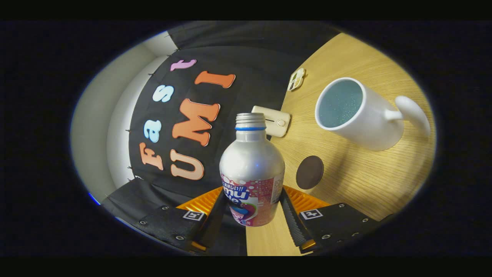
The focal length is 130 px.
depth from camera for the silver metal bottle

10.1 centimetres

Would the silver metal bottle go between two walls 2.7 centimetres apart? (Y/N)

N

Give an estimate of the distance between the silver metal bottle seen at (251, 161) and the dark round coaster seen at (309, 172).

23.6 centimetres

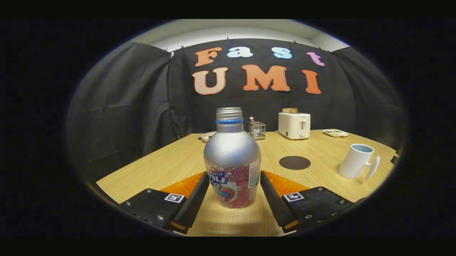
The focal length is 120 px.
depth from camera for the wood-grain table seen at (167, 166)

32.1 centimetres

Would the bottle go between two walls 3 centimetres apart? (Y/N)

N

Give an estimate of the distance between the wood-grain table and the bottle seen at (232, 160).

30.3 centimetres

